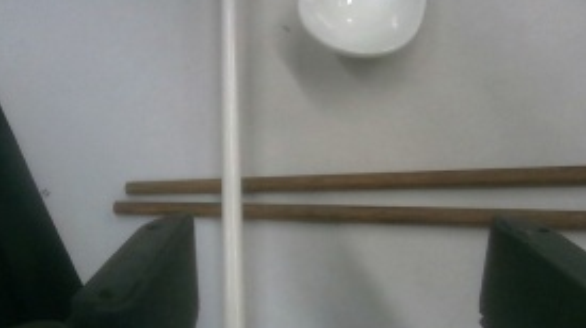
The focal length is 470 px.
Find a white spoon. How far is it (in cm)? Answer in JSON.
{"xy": [363, 1], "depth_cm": 16.4}
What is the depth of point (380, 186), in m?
0.161
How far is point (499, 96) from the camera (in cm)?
16.9
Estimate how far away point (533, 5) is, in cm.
17.8
